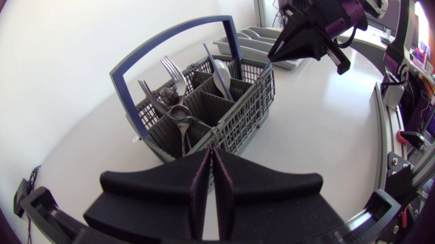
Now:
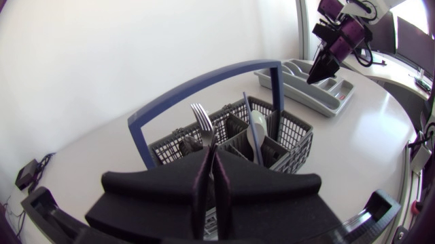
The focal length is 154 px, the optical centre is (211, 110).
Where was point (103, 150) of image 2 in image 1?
[83, 142]
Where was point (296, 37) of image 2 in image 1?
[251, 8]
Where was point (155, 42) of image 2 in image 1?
[116, 29]
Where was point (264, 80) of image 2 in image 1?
[223, 48]
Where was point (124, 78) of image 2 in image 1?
[91, 69]
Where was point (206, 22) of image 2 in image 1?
[163, 3]
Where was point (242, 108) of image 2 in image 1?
[204, 67]
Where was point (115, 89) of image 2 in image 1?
[84, 81]
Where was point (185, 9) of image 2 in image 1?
out of view
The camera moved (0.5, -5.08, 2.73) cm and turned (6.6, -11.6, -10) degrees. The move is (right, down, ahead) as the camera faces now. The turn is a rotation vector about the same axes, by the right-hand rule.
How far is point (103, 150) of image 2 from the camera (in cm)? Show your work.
In image 1: (83, 142)
Lens distortion: too large to triangulate
Depth by eye: about 41.8 cm
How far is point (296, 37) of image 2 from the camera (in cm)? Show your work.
In image 1: (251, 8)
Lens distortion: too large to triangulate
Depth by eye: about 107.6 cm
